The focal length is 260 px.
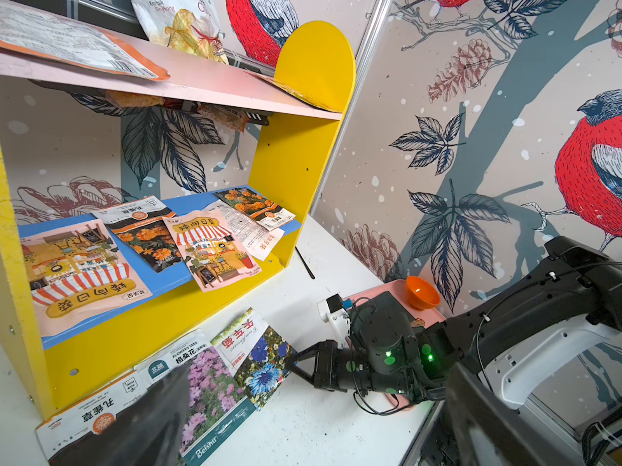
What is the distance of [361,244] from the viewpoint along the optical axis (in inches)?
39.37

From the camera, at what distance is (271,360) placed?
0.508 metres

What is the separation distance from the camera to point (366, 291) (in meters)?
0.781

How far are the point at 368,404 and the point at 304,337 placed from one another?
0.568ft

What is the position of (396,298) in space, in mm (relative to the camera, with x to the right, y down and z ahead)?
(265, 188, 805)

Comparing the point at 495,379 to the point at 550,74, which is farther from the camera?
the point at 550,74

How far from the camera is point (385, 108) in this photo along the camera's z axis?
852mm

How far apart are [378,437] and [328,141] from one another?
548mm

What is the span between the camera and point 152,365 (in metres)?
0.432

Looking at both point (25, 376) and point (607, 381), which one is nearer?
point (25, 376)

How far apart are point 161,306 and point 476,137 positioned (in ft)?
2.765

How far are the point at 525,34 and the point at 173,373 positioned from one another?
2.905 ft

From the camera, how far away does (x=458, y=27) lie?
26.73 inches

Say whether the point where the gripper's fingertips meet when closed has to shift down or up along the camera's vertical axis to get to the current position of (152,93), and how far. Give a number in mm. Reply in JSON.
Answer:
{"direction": "up", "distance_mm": 167}

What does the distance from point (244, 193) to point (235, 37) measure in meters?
0.348

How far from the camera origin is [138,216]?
478mm

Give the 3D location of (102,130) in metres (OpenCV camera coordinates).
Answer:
(-0.440, -0.204, 0.562)

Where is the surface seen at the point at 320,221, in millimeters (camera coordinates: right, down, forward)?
(41, -46, 1128)

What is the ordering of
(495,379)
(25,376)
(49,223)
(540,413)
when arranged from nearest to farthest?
(25,376) < (495,379) < (49,223) < (540,413)

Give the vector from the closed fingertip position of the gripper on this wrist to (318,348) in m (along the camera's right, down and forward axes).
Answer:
(0.010, 0.130, 0.342)

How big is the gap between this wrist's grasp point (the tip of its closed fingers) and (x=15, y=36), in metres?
0.282

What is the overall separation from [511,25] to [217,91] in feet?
2.414

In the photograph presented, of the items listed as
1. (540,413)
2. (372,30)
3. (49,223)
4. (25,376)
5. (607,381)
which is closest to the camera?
(25,376)

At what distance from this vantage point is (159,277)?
1.307 feet

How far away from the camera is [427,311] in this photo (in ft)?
2.634

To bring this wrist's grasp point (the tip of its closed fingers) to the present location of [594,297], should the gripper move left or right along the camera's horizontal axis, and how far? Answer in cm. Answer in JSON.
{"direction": "right", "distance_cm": 31.9}

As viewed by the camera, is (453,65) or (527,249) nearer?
(527,249)
